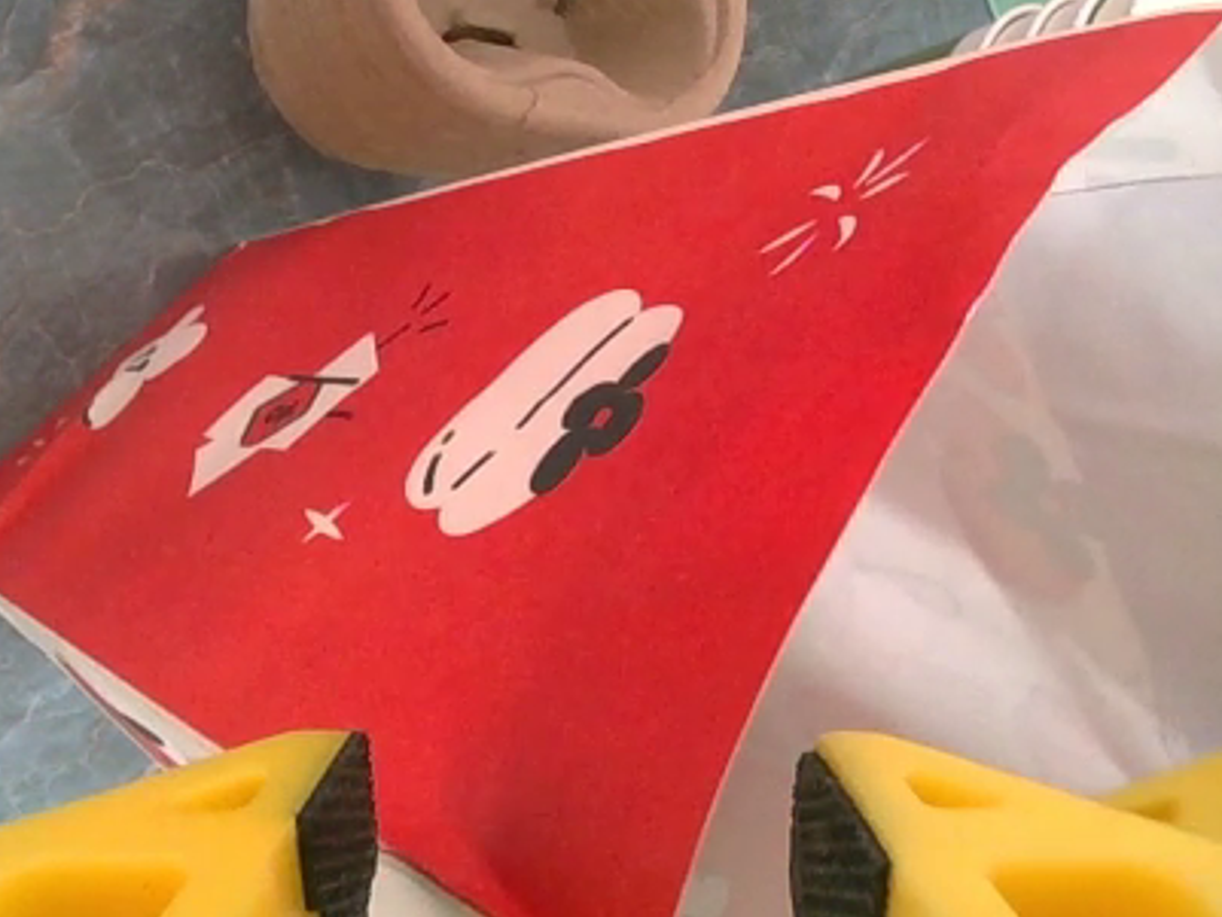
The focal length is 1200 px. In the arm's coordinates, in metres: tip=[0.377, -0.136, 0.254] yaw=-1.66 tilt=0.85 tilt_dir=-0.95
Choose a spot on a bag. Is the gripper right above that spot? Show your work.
Bag: at (483, 476)
Spot straight below the gripper: (541, 769)
Offset right in the picture ≈ 0.022 m (measured in the arm's xy plane; from this camera angle, the point appears left of the landing spot)
Offset up in the picture ≈ 0.022 m
Picture right, in the arm's axes = (cos(yaw), sin(yaw)) = (cos(-1.66), sin(-1.66)) = (-0.089, -0.996)
Picture up, in the arm's axes = (-sin(yaw), cos(yaw)) = (0.996, -0.089)
Move = offset right × picture right + offset up × picture up = 0.022 × (-0.089, -0.996) + 0.022 × (0.996, -0.089) = (0.020, -0.024) m
Target = tip + move = (0.377, -0.136) + (0.020, -0.024) = (0.397, -0.160) m
Length of the move = √(0.020² + (-0.024)²) = 0.031 m
Lined up (within 0.02 m)? 0.031 ≥ 0.02, so no
